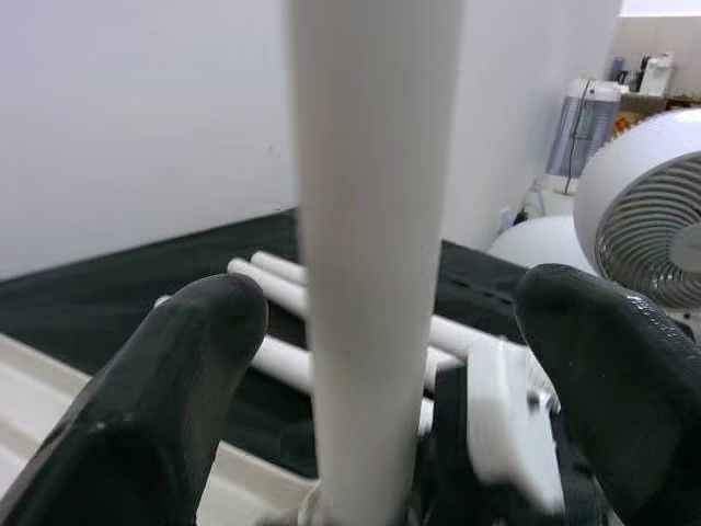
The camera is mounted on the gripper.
the point at column 33, row 388 camera range (cm) ... 37.9
camera-to-point at column 349, row 77 distance (cm) ... 7.5
the point at column 330, row 307 depth from viewpoint (cm) ... 9.3
estimated depth of the point at column 225, row 279 (cm) ... 8.7
the point at column 599, row 161 or the point at column 184, row 347 farther away ... point at column 599, row 161
the point at column 376, row 242 depth (from camera) (cm) ... 8.4
the point at column 184, row 347 distance from the point at column 330, row 307 (cm) ... 3.4
distance from the point at column 225, row 279 to the point at column 33, row 388 (cm) ... 39.7
